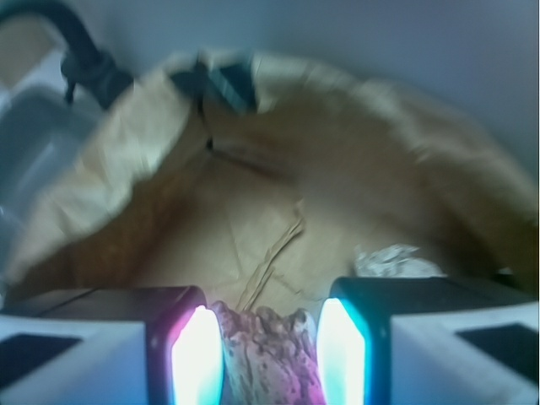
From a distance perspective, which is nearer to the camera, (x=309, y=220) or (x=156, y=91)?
(x=156, y=91)

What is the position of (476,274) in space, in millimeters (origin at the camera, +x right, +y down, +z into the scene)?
(157, 49, 188)

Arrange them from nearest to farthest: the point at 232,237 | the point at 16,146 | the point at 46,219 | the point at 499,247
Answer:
the point at 46,219 → the point at 499,247 → the point at 232,237 → the point at 16,146

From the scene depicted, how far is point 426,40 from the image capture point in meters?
0.119

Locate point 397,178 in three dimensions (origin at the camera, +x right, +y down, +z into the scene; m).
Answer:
(0.093, -0.019, 0.181)

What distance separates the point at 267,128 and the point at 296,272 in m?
0.103

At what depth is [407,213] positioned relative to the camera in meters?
0.196

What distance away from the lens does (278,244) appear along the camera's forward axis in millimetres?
204

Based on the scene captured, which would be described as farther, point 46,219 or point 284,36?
point 284,36

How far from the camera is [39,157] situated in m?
0.330

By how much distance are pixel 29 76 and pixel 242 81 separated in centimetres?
33.3

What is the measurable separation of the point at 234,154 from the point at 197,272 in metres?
0.095

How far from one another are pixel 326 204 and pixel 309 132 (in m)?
0.059

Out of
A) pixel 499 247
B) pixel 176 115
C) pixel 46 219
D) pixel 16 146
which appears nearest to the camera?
pixel 46 219

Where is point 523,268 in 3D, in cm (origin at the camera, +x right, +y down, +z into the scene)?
(13.6, 3.2, 12.8)

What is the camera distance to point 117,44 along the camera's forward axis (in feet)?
0.809

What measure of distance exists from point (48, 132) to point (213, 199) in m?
0.269

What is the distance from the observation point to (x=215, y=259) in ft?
0.658

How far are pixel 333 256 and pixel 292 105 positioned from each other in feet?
0.385

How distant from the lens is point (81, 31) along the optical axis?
0.209 m

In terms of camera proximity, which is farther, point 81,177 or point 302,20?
point 302,20

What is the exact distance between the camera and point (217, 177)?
8.74 inches

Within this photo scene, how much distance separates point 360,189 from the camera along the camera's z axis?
20.1 centimetres
